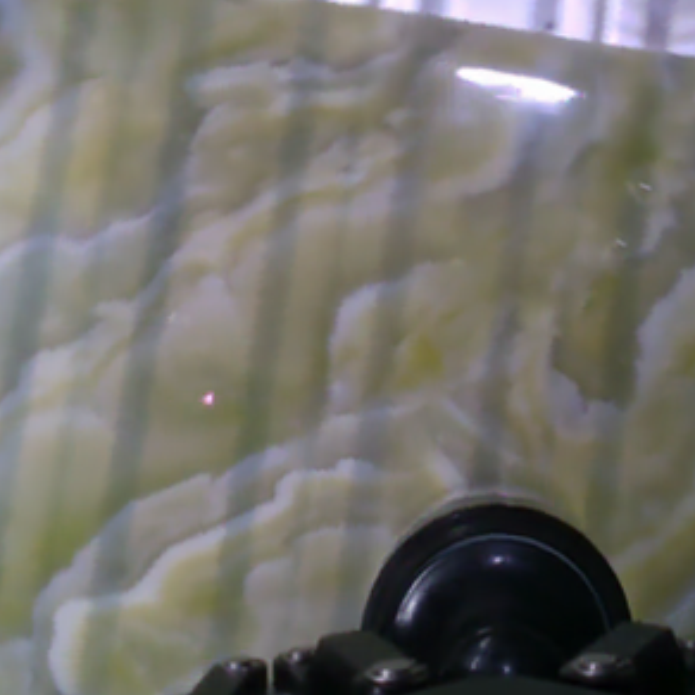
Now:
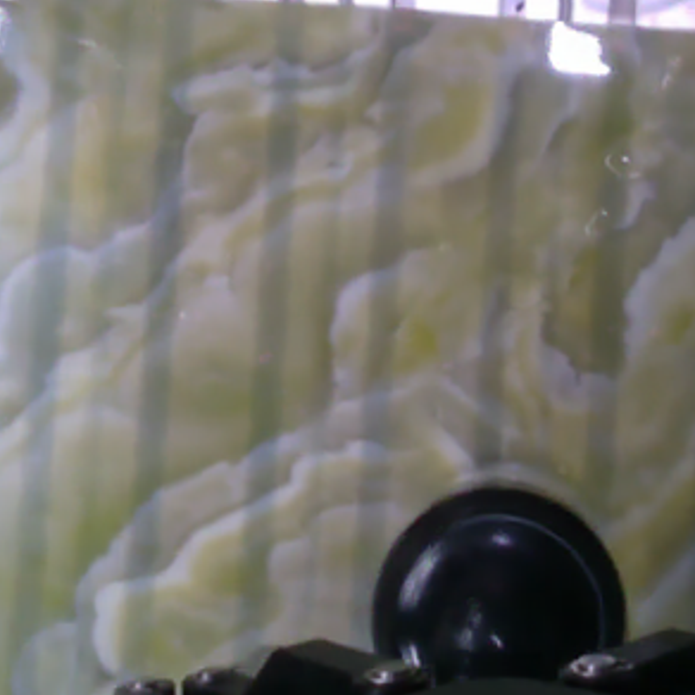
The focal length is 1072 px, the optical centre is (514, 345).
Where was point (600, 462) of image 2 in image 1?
[603, 495]
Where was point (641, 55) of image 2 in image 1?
[672, 83]
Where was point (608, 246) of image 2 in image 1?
[625, 273]
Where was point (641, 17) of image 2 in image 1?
[674, 45]
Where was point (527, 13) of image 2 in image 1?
[558, 31]
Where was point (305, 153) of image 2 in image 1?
[319, 156]
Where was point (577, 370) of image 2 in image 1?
[584, 397]
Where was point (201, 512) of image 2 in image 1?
[178, 527]
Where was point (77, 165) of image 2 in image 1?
[74, 151]
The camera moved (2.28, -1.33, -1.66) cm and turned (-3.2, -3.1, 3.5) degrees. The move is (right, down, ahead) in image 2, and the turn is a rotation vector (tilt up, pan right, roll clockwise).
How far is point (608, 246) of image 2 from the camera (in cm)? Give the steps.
Same point in image 1: (625, 273)
Lens distortion: small
With the camera's turn undone = (625, 273) rotated by (3.2, 3.1, -3.5) degrees = (678, 203)
Shift in x = 678 - 608 = 70 px
Pixels from centre = 678 - 514 = 164 px
Depth = (focal length * move right - pixels from centre * move ahead) / shift = (1072 * 2.28 - 164 * (-1.66)) / 70 = (2444.16 - (-272.24)) / 70 = 2716.4 / 70 = 38.8 cm
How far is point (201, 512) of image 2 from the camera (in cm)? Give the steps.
Same point in image 1: (178, 527)
Lens distortion: small
With the camera's turn undone = (178, 527) rotated by (3.2, 3.1, -3.5) degrees = (253, 482)
Shift in x = 253 - 201 = 52 px
Pixels from centre = 253 - 514 = -261 px
Depth = (focal length * move right - pixels from centre * move ahead) / shift = (1072 * 2.28 - (-261) * (-1.66)) / 52 = (2444.16 - 433.26) / 52 = 2010.9 / 52 = 38.7 cm
